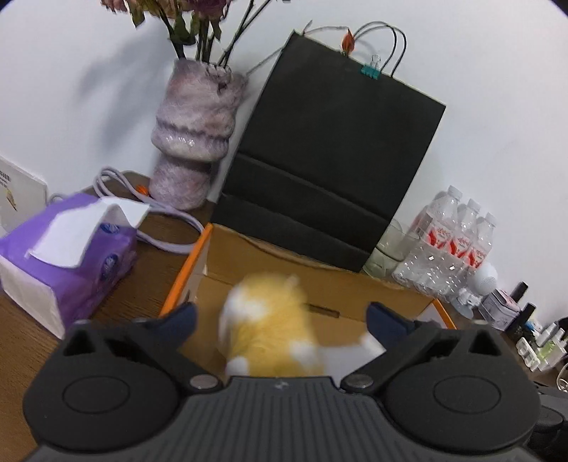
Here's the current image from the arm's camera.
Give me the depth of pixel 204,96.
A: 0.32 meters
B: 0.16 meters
A
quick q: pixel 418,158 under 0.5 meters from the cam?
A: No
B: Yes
B
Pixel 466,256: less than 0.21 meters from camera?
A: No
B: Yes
A
